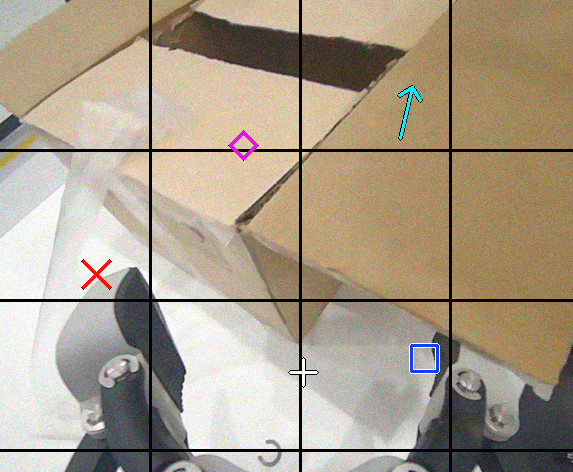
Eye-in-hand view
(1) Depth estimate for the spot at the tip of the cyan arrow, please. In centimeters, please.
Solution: About 16.5 cm.
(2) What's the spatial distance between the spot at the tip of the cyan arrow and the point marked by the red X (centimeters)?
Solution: About 36.1 cm.
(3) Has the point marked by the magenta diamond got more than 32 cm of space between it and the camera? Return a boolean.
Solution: False
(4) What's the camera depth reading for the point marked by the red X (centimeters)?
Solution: 35.4 cm from the camera.
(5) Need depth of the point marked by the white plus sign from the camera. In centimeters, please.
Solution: Around 24.6 cm.
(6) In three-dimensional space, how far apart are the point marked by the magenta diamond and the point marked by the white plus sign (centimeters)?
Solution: Estimated: 18.2 cm.
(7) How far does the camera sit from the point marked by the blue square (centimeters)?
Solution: I'd estimate 23.4 cm.
